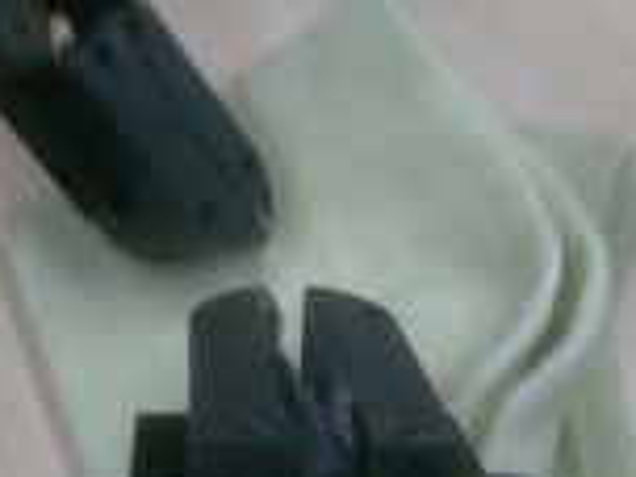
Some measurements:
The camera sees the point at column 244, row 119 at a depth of 16.7 centimetres.
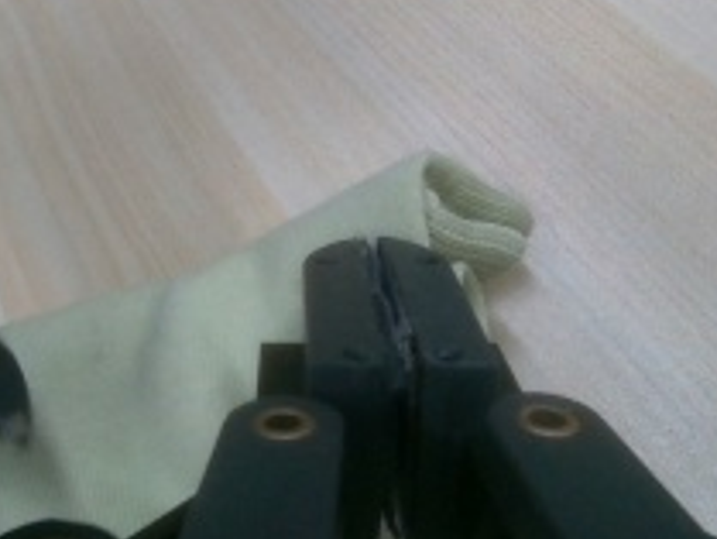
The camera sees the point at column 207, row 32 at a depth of 18.1 centimetres.
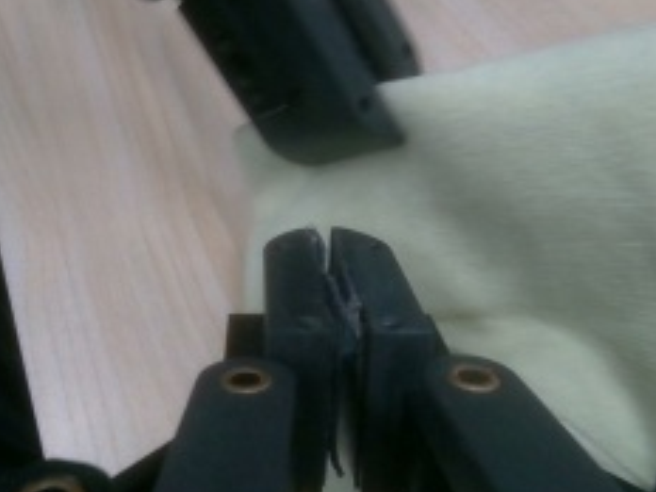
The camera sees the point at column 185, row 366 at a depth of 13.4 centimetres.
